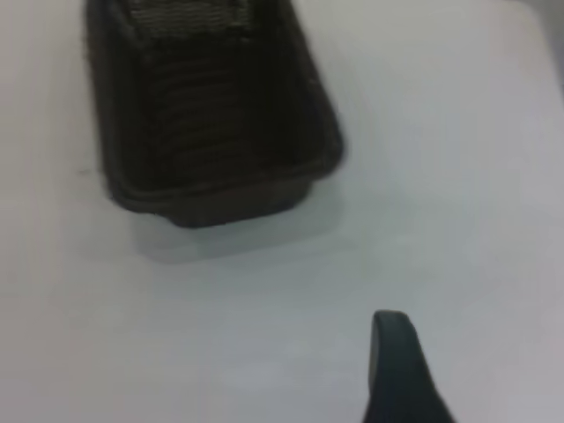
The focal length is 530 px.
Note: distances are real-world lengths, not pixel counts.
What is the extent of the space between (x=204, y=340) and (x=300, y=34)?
0.278 meters

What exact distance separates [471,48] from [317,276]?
1.176 ft

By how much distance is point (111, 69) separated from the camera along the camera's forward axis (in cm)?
46.7

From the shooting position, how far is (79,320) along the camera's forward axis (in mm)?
459

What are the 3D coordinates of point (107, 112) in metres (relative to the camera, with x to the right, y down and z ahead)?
(-0.134, -0.082, 0.428)

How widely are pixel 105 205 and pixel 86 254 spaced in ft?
0.171

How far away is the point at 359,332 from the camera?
0.458m

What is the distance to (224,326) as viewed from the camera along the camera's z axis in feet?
1.503

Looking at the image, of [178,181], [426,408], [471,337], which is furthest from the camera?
[178,181]

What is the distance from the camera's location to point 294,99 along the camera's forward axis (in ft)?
1.566

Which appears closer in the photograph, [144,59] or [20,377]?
[20,377]

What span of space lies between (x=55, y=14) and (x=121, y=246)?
333mm

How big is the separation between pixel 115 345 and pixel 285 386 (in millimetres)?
145

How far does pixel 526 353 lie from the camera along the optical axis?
1.486ft

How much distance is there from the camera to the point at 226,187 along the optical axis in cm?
40.1

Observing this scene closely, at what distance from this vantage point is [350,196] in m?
0.528

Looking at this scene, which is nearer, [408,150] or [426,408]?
[426,408]

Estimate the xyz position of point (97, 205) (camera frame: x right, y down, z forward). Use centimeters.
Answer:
(-17.2, -1.0, 51.5)

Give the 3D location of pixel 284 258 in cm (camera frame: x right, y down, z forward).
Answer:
(0.6, 3.9, 49.2)

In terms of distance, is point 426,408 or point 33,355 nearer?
point 426,408

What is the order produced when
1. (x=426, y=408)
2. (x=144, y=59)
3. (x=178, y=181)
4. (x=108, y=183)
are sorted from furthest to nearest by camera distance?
(x=144, y=59)
(x=178, y=181)
(x=108, y=183)
(x=426, y=408)

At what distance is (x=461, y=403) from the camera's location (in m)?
0.431

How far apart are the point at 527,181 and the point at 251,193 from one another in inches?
11.88
